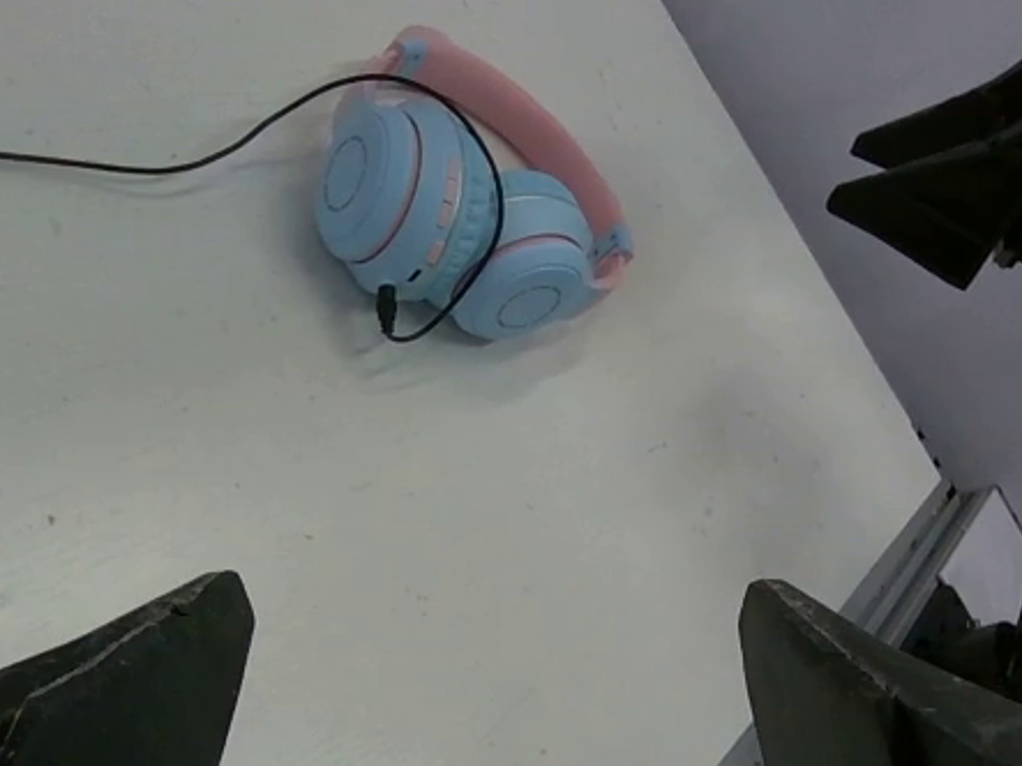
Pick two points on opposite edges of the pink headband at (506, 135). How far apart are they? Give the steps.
Physical size ≈ 17.4 cm
Opposite edges: (399, 35), (631, 253)
Apparent size = √((631 - 399)² + (253 - 35)²) = 318 px
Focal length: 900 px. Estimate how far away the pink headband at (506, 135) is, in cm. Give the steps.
Distance from the camera = focal length · physical size / apparent size = 900 · 17.4 / 318 = 49.2 cm
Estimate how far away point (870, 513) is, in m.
0.68
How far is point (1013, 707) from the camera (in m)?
0.09
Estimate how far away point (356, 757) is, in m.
0.34
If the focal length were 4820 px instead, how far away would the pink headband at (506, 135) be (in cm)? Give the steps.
Distance from the camera = focal length · physical size / apparent size = 4820 · 17.4 / 318 = 263.7 cm
